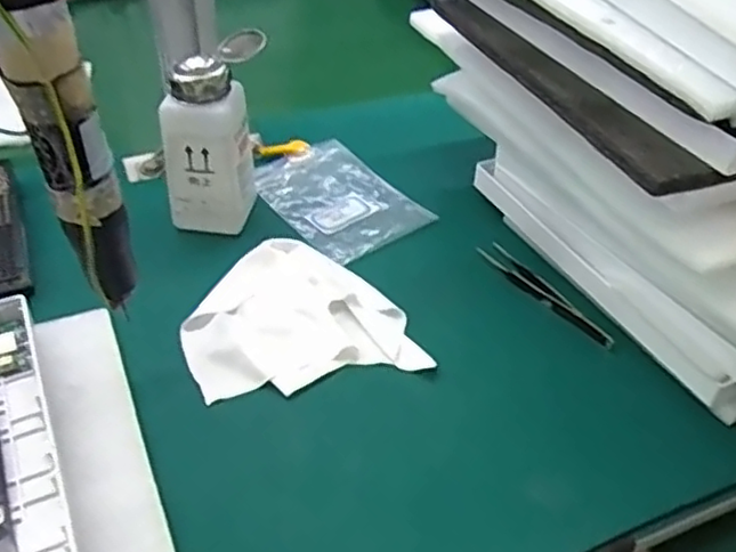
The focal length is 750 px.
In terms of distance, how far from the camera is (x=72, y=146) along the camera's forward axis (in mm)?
338

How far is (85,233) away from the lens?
0.370m

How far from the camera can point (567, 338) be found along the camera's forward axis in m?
0.480

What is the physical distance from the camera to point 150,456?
15.96 inches

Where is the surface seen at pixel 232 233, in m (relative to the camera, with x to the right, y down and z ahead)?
(-0.100, -0.032, 0.554)

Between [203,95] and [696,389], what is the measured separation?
0.357 m

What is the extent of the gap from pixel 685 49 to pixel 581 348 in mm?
191

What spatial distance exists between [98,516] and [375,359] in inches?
7.15

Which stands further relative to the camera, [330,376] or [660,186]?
[330,376]

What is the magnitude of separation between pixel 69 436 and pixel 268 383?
0.114 meters

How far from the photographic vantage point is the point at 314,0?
96.9cm

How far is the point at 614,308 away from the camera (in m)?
0.485

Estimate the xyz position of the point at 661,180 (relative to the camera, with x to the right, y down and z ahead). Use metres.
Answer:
(0.143, -0.047, 0.366)

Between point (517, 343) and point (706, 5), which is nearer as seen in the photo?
point (706, 5)

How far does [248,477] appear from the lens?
40.8 centimetres

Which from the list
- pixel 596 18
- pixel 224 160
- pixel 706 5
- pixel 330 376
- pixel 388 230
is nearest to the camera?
pixel 706 5

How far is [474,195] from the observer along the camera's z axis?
597 millimetres

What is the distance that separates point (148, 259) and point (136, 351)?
79mm

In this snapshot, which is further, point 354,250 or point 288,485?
point 354,250

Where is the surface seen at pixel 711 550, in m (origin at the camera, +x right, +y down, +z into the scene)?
(0.189, 0.151, 0.412)

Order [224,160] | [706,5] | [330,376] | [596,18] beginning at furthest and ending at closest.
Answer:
[224,160] → [330,376] → [596,18] → [706,5]

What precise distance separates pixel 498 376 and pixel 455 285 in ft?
0.269

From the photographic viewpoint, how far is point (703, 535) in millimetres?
416
